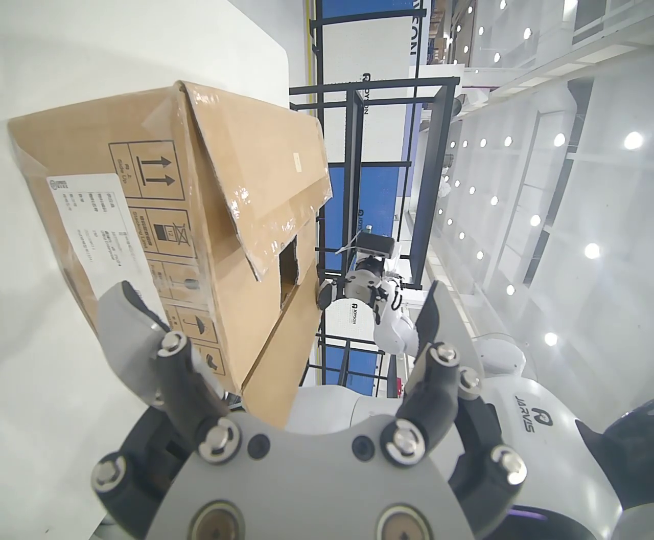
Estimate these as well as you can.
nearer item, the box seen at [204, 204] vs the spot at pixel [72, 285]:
the box seen at [204, 204]
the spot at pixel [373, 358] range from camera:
3.795 m
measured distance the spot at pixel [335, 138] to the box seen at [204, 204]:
3.227 m
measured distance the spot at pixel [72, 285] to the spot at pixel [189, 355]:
0.214 m
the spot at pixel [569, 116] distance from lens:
3.282 m
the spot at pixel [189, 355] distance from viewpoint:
0.075 m
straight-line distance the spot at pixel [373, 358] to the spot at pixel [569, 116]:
4.719 m
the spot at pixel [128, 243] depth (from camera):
0.164 m
